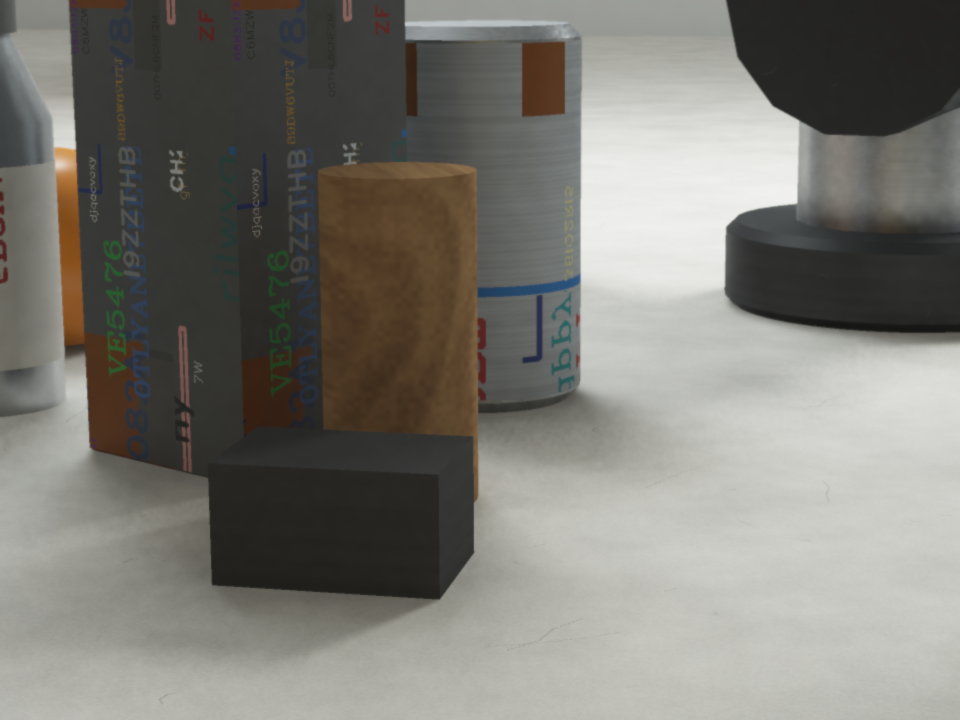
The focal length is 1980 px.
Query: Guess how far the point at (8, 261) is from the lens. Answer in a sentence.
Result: The camera is 62.3 cm from the point at (8, 261).
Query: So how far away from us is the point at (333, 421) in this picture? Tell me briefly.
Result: 52.0 cm, roughly.
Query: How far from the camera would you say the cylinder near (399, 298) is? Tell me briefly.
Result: 50.4 cm, roughly.
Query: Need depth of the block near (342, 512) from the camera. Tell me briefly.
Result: 45.0 cm or so.
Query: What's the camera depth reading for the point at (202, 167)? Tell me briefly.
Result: Looks like 53.5 cm.
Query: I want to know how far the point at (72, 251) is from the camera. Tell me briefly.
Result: 70.6 cm, roughly.
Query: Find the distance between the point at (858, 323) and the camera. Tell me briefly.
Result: Looks like 76.3 cm.
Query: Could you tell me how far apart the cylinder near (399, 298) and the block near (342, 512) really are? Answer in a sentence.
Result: I get 7.5 cm.
